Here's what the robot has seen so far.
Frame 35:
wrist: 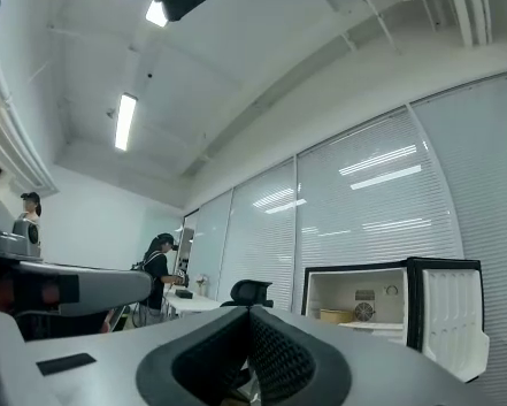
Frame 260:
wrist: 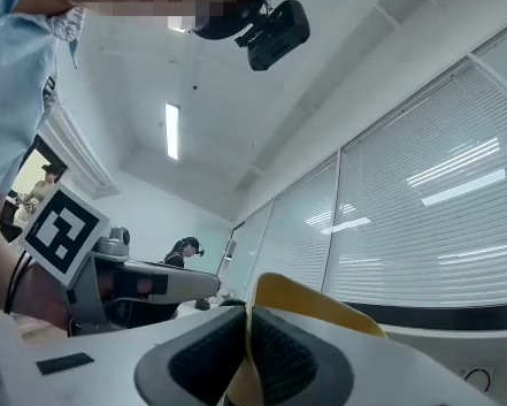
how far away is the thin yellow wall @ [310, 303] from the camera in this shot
It's 0.15 m away.
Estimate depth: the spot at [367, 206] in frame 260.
0.81 m, roughly.
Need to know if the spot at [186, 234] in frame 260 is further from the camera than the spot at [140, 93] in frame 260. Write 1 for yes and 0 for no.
1
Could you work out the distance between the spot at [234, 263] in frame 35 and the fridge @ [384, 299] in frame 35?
1.51 m
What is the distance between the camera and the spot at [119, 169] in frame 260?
3.28 m.
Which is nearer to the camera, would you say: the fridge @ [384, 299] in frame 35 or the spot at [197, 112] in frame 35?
Closer: the fridge @ [384, 299] in frame 35
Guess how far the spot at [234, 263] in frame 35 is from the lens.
Somewhere near 1.84 m.
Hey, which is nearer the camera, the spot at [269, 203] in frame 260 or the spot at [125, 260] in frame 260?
The spot at [125, 260] in frame 260 sits closer.
